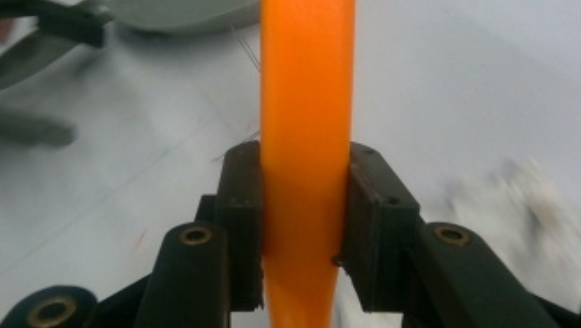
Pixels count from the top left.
Determine whether the surface at column 323, row 264 or the surface at column 511, row 196 is closer to the camera.

The surface at column 323, row 264

How far apart are the surface at column 311, row 15 and the orange handle at column 307, row 72 in real space, point to point?

About 1.2 cm

How far is the orange handle at column 307, row 72 from me, looking through this camera?

About 8.7 cm

how much farther is the surface at column 138, row 95 compared to the surface at column 303, row 226

About 17.4 cm

